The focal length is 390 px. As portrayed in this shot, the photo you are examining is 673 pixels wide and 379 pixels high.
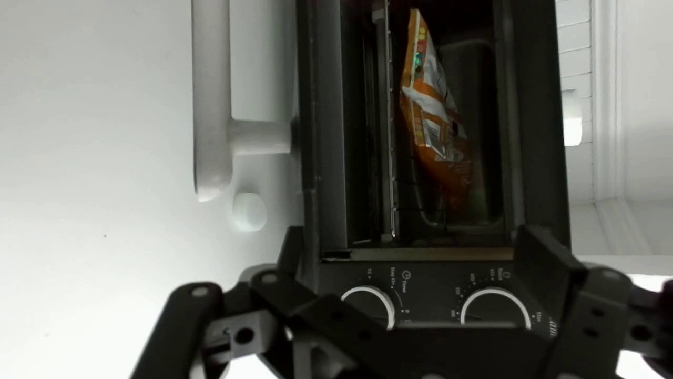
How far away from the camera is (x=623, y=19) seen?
47.67 inches

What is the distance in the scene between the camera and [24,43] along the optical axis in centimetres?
15.6

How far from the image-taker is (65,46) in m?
0.17

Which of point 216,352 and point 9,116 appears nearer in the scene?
point 216,352

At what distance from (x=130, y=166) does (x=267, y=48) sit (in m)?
0.15

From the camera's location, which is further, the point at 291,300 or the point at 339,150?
the point at 339,150

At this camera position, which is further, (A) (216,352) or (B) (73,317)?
(B) (73,317)

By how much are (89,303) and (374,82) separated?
28.9 cm

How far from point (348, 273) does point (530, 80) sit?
7.46 inches

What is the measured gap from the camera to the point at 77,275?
0.17 meters

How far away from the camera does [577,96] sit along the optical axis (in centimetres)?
77.0

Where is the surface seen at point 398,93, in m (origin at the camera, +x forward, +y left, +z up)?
(0.335, -0.052, 0.085)

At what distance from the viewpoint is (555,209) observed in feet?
0.85

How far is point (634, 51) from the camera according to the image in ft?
4.02

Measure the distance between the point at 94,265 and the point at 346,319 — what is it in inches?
5.49

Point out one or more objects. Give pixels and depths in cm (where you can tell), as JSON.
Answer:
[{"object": "orange-and-white packet", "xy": [433, 112], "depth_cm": 31.5}, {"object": "handle", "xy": [211, 95]}]

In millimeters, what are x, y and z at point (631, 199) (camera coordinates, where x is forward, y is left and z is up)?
(1391, -1052, -26)

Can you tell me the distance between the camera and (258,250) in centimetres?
27.4
